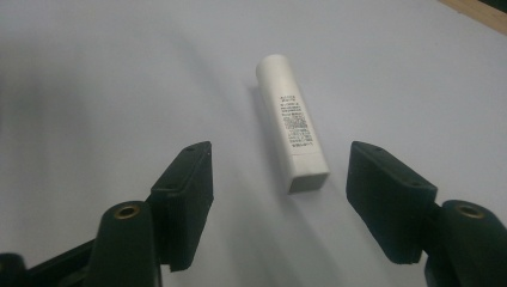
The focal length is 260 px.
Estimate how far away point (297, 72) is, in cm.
20.1
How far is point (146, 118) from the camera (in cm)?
16.5
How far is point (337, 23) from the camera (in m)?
0.25
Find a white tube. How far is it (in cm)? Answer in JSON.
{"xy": [293, 130], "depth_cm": 13.7}
